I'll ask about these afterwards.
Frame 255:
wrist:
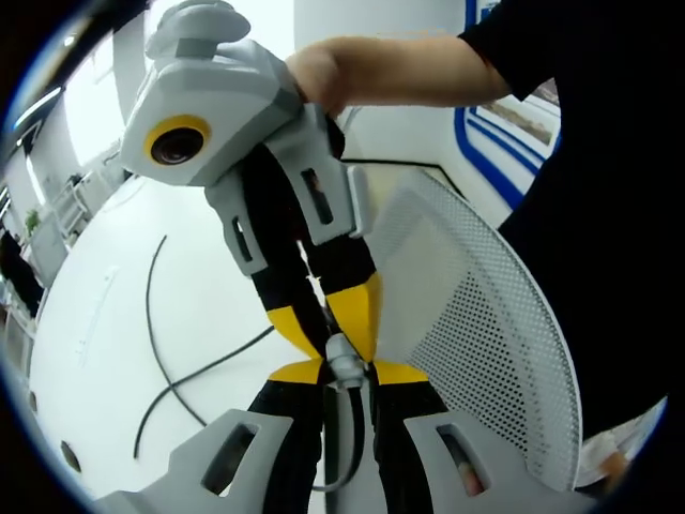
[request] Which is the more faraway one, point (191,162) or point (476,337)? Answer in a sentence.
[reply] Between point (191,162) and point (476,337), the greater distance from the camera belongs to point (476,337).
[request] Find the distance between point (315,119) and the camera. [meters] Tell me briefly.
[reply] The z-distance from the camera to point (315,119) is 0.08 m.
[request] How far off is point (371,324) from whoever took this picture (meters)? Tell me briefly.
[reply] Judging by eye, point (371,324) is 0.10 m from the camera.
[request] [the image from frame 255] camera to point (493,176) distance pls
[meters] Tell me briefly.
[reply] Point (493,176) sits 1.40 m from the camera.
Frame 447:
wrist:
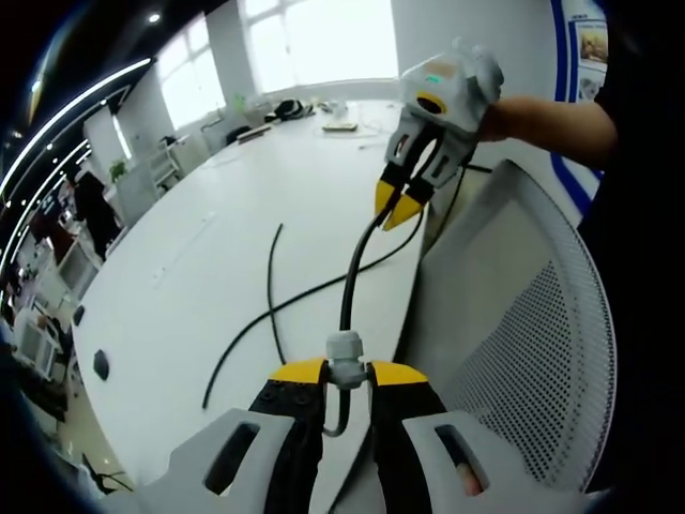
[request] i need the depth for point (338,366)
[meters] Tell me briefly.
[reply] Measured from the camera, point (338,366) is 0.11 m away.
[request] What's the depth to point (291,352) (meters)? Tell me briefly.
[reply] The camera sees point (291,352) at a depth of 0.31 m.
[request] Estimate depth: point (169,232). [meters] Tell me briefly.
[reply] The depth of point (169,232) is 0.59 m.
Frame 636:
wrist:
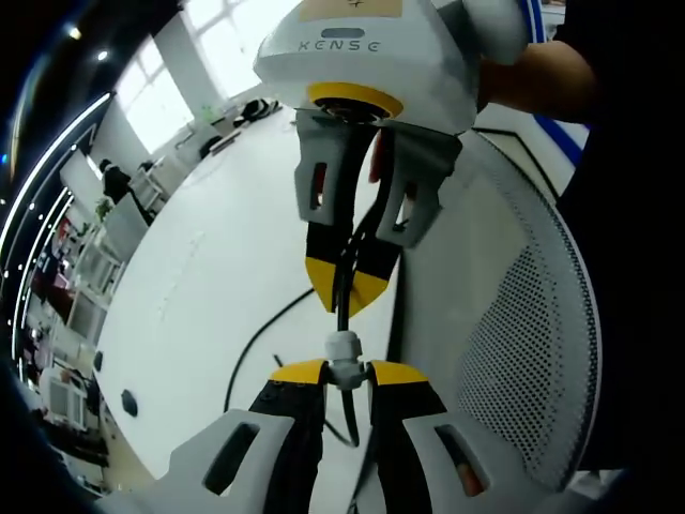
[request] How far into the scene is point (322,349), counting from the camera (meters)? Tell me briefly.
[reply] Point (322,349) has a depth from the camera of 0.32 m.
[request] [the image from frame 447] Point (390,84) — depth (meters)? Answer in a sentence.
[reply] From where the picture was taken, point (390,84) is about 1.64 m away.
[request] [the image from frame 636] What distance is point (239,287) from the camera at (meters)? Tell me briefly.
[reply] Measured from the camera, point (239,287) is 0.44 m away.
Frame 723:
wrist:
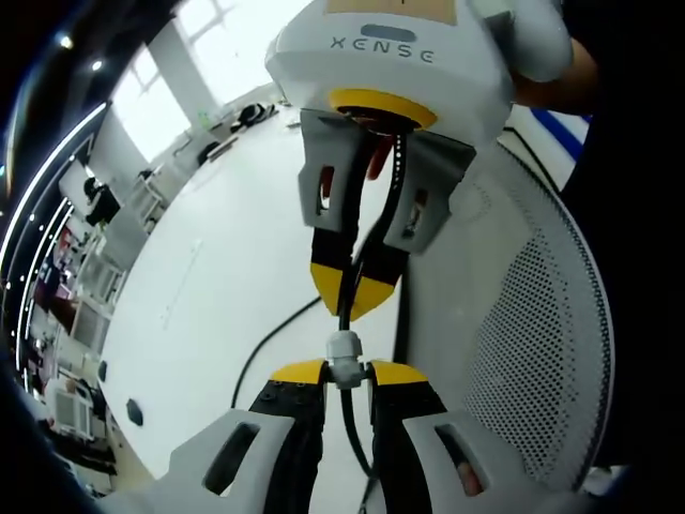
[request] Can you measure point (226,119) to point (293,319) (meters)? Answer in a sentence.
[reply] A straight line from point (226,119) to point (293,319) would be 2.19 m long.
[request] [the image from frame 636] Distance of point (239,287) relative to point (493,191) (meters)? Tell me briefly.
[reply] The distance separating point (493,191) and point (239,287) is roughly 0.46 m.
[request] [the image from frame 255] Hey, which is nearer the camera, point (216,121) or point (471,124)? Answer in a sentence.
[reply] Out of point (216,121) and point (471,124), closest to the camera is point (216,121).
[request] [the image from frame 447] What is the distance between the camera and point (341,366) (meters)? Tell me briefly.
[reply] The range from the camera to point (341,366) is 0.10 m.
